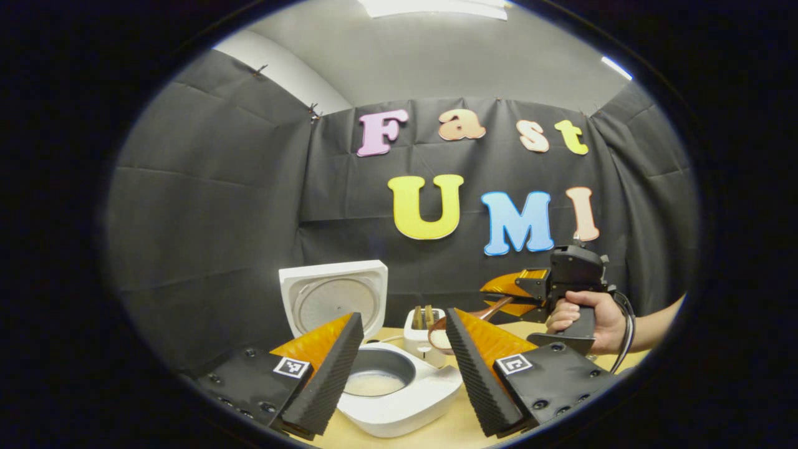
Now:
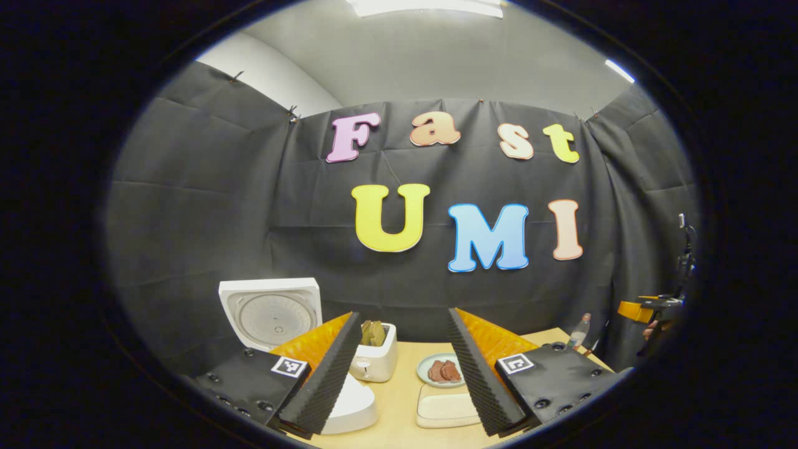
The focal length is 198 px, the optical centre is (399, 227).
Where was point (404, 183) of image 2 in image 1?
[438, 174]
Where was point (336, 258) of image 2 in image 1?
[374, 249]
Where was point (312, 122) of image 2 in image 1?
[336, 119]
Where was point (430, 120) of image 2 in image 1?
[456, 116]
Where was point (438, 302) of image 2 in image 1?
[475, 287]
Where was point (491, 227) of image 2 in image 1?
[520, 212]
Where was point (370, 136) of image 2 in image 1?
[400, 131]
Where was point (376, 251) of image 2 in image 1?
[415, 239]
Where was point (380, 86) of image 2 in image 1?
[390, 86]
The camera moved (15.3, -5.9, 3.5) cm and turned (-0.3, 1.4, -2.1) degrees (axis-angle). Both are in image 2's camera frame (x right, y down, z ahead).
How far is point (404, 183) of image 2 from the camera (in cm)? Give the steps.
Same point in image 1: (438, 174)
Lens distortion: too large to triangulate
Depth by eye: about 87.8 cm
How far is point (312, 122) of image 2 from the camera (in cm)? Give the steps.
Same point in image 1: (336, 119)
Lens distortion: too large to triangulate
Depth by eye: about 102.8 cm
